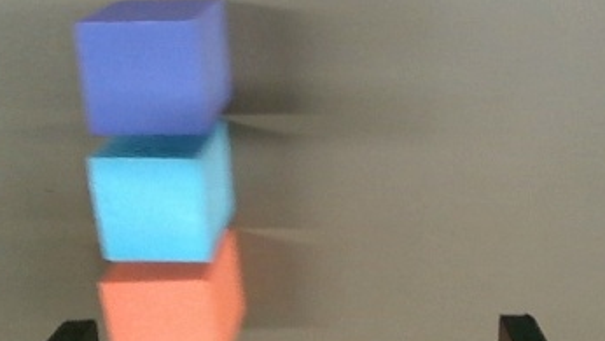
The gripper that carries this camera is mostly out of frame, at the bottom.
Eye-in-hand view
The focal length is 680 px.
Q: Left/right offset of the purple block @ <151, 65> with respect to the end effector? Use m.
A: left by 0.084
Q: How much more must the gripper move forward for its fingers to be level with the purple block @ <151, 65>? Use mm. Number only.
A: 181
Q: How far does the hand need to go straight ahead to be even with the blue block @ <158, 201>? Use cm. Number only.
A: 19.2
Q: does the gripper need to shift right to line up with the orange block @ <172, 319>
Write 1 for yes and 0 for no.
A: 0
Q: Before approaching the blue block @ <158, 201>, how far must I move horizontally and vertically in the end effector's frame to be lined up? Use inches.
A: left by 3.4 and down by 1.0
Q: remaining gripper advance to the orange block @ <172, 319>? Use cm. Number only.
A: 21.2
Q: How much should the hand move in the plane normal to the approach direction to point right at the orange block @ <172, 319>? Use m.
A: left by 0.086 and down by 0.100
